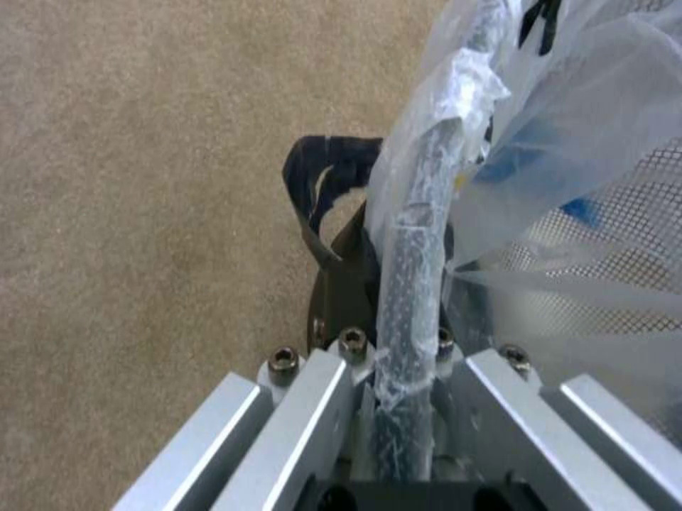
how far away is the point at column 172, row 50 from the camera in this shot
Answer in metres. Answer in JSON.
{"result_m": 0.416}

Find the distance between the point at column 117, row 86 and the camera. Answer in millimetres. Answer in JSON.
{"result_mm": 383}

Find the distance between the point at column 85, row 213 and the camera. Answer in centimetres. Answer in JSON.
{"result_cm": 33.9}

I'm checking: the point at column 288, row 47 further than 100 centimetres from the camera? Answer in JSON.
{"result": false}

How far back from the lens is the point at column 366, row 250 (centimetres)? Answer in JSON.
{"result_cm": 12.9}

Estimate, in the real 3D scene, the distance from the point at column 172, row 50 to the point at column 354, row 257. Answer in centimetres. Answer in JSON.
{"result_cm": 40.1}

